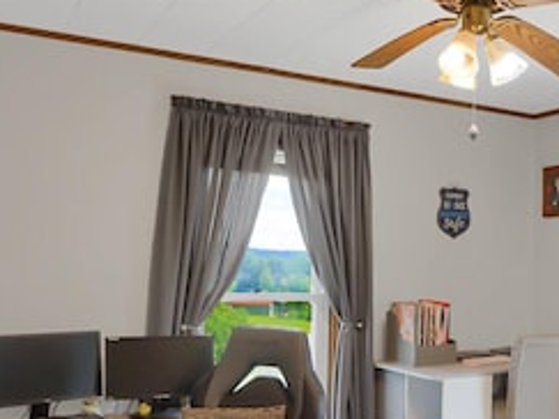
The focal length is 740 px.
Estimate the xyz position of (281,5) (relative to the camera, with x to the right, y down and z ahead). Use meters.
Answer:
(0.03, -0.79, 3.04)

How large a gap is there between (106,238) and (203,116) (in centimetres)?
76

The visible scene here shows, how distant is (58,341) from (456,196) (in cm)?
242

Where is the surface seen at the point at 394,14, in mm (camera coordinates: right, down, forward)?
(476, -774, 3029)

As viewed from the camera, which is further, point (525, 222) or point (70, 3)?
point (525, 222)

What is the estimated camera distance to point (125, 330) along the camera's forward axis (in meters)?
3.69

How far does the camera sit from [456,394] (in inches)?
140

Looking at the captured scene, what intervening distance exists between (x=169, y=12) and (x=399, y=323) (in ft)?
6.58

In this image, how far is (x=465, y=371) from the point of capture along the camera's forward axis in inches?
145

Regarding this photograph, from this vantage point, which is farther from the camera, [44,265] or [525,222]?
[525,222]

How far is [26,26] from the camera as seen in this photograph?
3.59 meters

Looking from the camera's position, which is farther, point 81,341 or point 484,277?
point 484,277

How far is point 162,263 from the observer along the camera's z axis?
371 cm

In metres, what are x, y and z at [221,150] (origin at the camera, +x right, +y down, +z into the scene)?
(-0.27, -0.28, 3.86)

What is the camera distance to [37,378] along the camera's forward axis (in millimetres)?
3327

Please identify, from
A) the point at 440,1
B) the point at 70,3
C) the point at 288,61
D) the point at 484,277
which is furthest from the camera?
the point at 484,277

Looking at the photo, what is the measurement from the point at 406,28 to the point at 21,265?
2.01m

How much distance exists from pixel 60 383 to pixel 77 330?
1.01 ft

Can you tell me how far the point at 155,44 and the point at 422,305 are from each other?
1917 mm

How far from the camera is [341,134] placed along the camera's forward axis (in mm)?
4131

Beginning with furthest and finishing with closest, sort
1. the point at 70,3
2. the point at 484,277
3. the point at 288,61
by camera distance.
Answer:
1. the point at 484,277
2. the point at 288,61
3. the point at 70,3

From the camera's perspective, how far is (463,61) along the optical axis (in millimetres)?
2306

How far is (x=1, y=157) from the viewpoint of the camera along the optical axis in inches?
141
